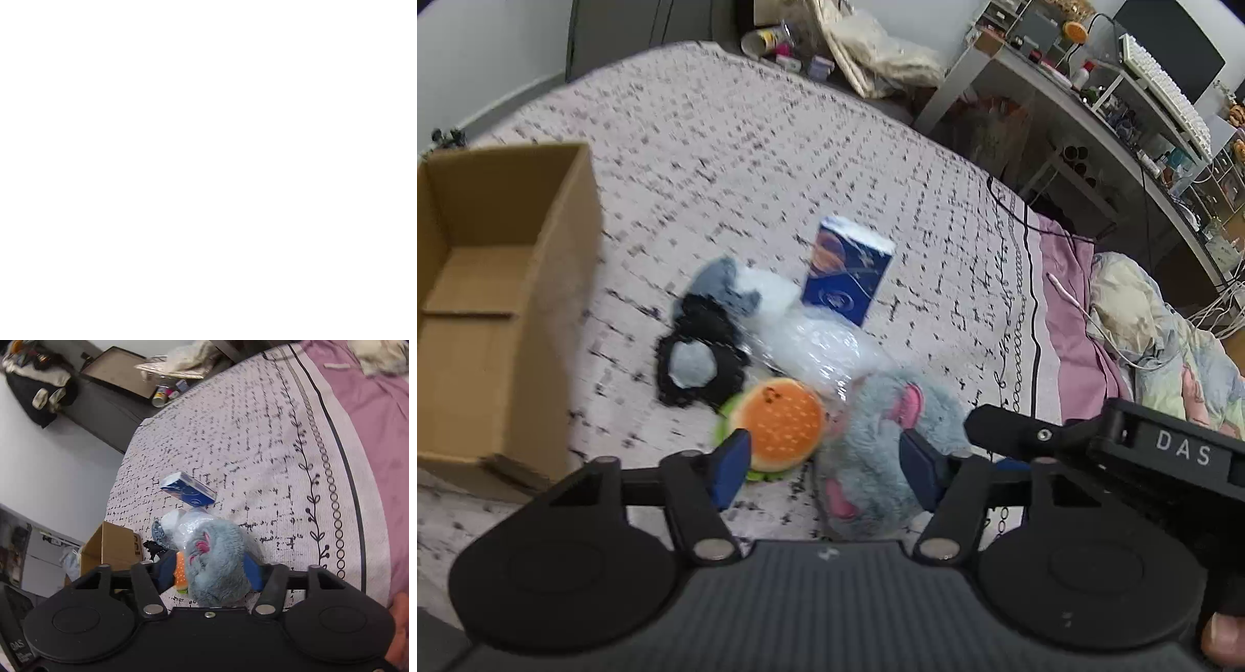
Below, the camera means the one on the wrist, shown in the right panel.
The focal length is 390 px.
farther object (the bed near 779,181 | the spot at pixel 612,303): the bed near 779,181
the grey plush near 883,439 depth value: 18.7 cm
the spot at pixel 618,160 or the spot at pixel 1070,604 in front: the spot at pixel 1070,604
